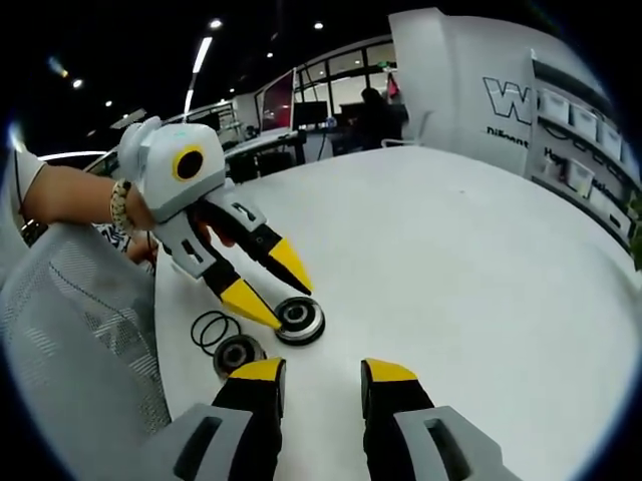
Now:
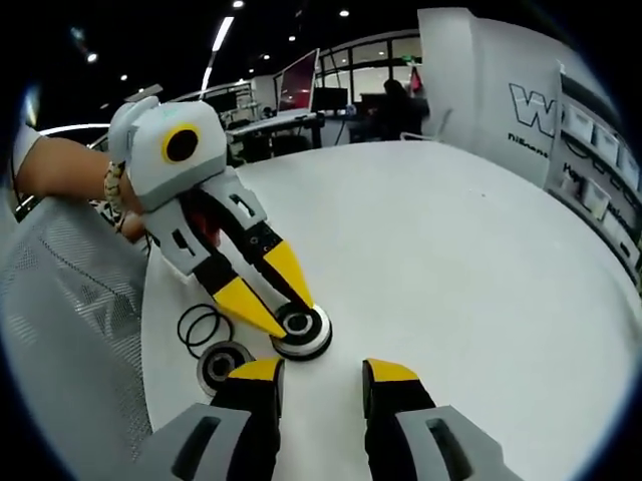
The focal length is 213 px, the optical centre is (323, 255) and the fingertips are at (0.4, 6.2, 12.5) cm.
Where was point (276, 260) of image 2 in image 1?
[279, 254]
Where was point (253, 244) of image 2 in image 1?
[259, 242]
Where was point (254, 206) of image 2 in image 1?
[254, 212]
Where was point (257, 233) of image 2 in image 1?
[261, 234]
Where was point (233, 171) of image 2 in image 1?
[231, 184]
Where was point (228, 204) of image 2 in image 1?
[231, 212]
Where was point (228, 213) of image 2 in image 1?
[232, 219]
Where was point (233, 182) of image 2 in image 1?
[232, 193]
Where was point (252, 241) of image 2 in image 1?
[258, 240]
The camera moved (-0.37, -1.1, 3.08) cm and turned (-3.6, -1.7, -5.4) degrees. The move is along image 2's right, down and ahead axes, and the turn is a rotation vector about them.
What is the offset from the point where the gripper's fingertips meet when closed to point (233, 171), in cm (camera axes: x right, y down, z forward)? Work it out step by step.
In image 1: (231, 184)
Lens distortion: too large to triangulate
Depth ≈ 15.2 cm
Right of the camera ≈ -7.3 cm
Down from the camera ≈ -6.8 cm
From the fingertips = (right, down, depth) − fingertips = (-7.3, -6.8, 15.2) − (0.4, 6.2, 12.5) = (-7.7, -13.0, 2.7) cm
Would closing now pinch that exact spot? no
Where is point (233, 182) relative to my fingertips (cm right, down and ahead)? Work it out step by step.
In image 1: (232, 193)
Lens distortion: large, but it has little effect on this depth
Corrected for the turn = (232, 193) rotated by (3.6, 1.7, 5.4) degrees = (244, 171)
Parallax in x = 244 − 233 = 11 px
Pixels from centre = 244 − 323 = -79 px
Depth = (focal length × move right − pixels from centre × move ahead) / parallax = (213 × (-0.37) − (-79) × 3.08) / 11 = (-78.81 − (-243.32)) / 11 = 164.51 / 11 = 15.0 cm
Right of the camera ≈ -7.1 cm
Down from the camera ≈ -5.7 cm
From the fingertips = (right, down, depth) − fingertips = (-7.1, -5.7, 15.0) − (0.4, 6.2, 12.5) = (-7.5, -11.9, 2.5) cm
Would closing now pinch that exact spot? no
